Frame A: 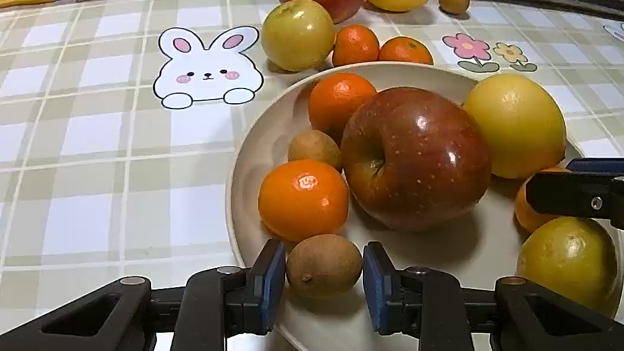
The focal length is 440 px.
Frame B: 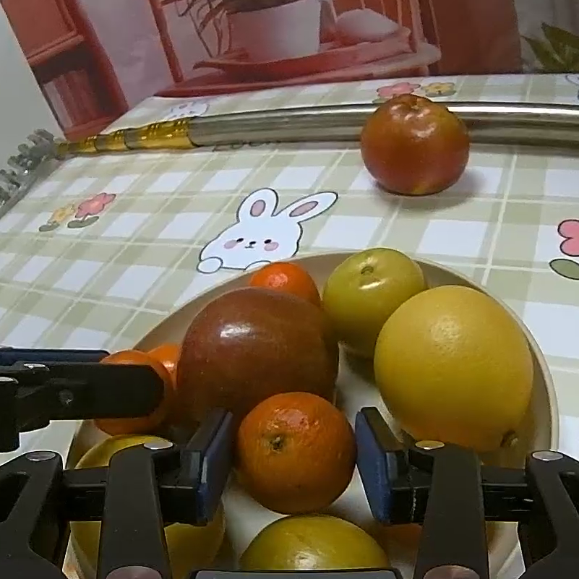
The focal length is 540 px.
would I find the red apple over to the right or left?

Right.

